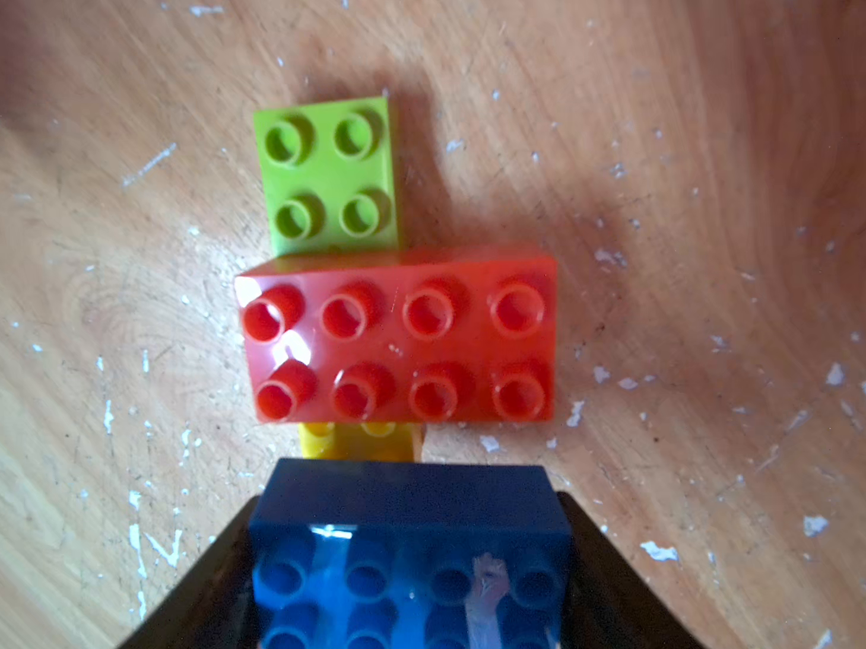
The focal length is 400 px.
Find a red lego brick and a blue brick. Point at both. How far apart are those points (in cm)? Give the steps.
Red lego brick: pixel (389, 336), depth ≈ 8.0 cm
Blue brick: pixel (389, 548), depth ≈ 7.1 cm
Offset across the image ≈ 3.5 cm
Depth offset = 8.0 − 7.1 = 0.9 cm
Distance = √(offset across the image² + depth offset²) = √(3.5² + 0.9²) = 3.6 cm
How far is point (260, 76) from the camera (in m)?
0.109
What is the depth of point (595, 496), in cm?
12.7
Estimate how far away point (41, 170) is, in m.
0.122
